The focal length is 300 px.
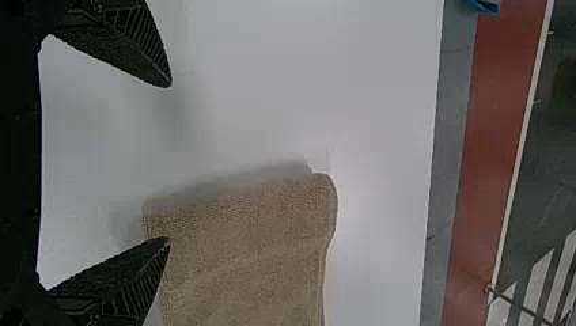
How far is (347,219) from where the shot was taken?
0.355 m

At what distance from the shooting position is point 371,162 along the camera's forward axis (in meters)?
0.349

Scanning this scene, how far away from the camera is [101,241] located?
22.4 cm

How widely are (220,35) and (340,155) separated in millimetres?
171

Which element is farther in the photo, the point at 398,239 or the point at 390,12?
the point at 398,239

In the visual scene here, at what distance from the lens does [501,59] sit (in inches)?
76.80

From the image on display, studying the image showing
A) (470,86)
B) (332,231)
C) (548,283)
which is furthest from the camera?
(548,283)

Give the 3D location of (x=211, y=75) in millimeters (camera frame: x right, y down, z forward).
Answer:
(-61, -68, 232)

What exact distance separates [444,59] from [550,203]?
275.7cm

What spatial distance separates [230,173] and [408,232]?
0.292m

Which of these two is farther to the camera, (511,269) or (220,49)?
(511,269)

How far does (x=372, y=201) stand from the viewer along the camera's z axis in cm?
36.9

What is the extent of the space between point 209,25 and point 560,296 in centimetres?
628.5

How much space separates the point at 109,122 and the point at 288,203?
164 mm

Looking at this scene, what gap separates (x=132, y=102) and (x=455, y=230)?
248.2 cm

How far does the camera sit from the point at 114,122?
20.8cm

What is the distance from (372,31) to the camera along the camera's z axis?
0.979 ft

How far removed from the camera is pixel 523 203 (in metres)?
2.787

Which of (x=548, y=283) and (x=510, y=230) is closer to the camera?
(x=510, y=230)

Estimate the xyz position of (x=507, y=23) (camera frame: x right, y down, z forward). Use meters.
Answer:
(1.412, -0.890, 1.875)

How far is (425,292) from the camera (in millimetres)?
2196

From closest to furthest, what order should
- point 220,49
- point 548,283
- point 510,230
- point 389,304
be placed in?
point 220,49 < point 389,304 < point 510,230 < point 548,283

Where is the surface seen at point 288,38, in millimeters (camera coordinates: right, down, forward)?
(1, -107, 256)
